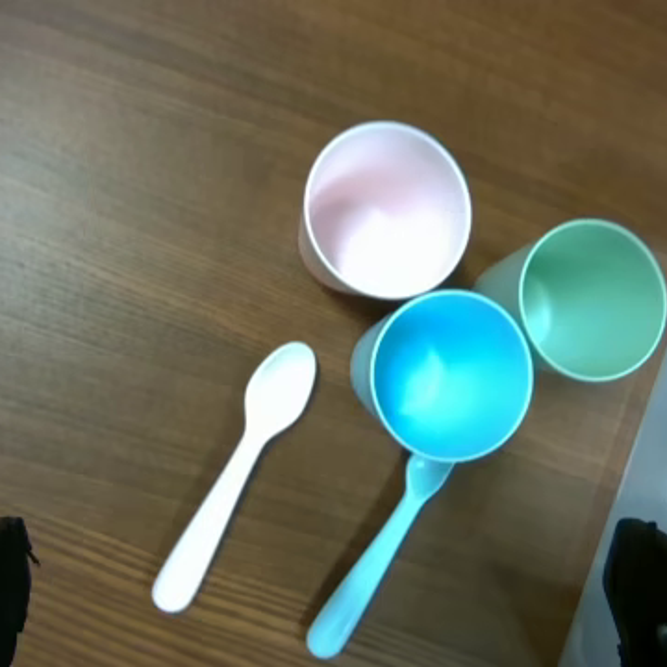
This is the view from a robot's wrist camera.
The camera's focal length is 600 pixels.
<question>From the camera's viewpoint, would 'go right of the blue cup at (441,369)' be a good hint for finding the white spoon at (276,388)?
Options: yes | no</question>
<answer>no</answer>
<question>Would pushing the blue cup at (441,369) away from the teal cup at (577,286) send it rightward in this image?
Options: yes | no</question>
<answer>no</answer>
<question>If the image were flipped horizontally, which would be further left, the white spoon at (276,388) or the teal cup at (577,286)?
Options: the teal cup | the white spoon</question>
<answer>the teal cup</answer>
<question>In a y-up frame laid over the photo, is the y component of the offset vector from the teal cup at (577,286) toward the white spoon at (276,388) negative or positive?
Options: positive | negative</question>
<answer>negative</answer>
